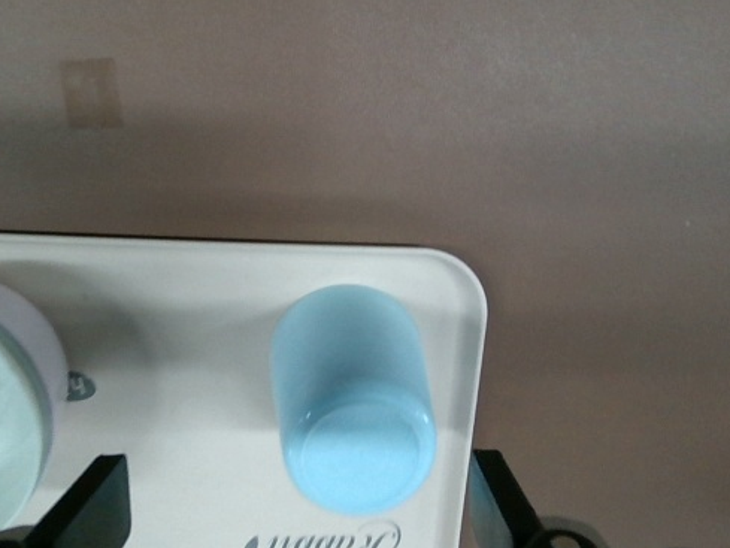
1. Based on this wrist cam shot, is the tray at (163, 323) left of where the TCP is now? Write 1 for yes and 0 for no.
1
2. image from the wrist: is it up or down to get on the tray
up
3. The light blue cup at (350, 375) within 30 mm of the fingers' ends? Write 1 for yes and 0 for no.
0
